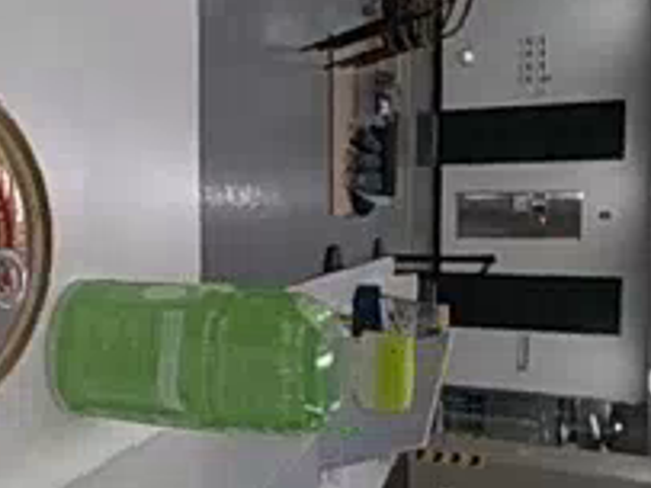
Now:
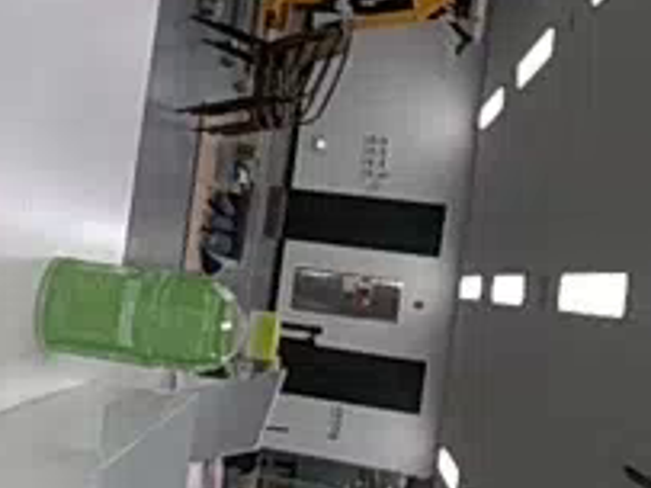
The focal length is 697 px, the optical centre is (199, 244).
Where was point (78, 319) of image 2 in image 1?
[101, 377]
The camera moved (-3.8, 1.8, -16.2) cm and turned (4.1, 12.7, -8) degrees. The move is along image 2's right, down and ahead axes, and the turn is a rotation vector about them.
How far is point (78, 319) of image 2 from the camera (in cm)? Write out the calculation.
In image 1: (101, 377)
Lens distortion: small
With the camera's turn undone = (101, 377) rotated by (-4.1, -12.7, 8) degrees = (-90, 412)
Shift in x = -90 - 78 = -168 px
Pixels from centre = -90 - 199 = -289 px
Depth = (focal length * move right - pixels from centre * move ahead) / shift = (697 * (-3.8) - (-289) * (-16.2)) / (-168) = (-2648.6 - 4681.8) / (-168) = -7330.4 / (-168) = 43.6 cm
